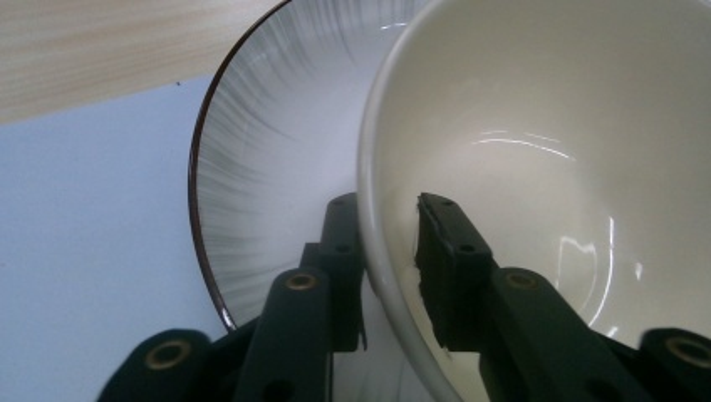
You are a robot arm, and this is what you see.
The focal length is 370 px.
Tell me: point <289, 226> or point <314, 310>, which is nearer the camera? point <314, 310>
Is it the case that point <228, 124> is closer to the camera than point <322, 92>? yes
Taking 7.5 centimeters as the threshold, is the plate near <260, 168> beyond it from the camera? yes
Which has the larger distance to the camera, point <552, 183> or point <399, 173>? point <552, 183>
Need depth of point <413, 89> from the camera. 10 centimeters
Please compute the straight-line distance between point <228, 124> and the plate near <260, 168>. 2 centimeters
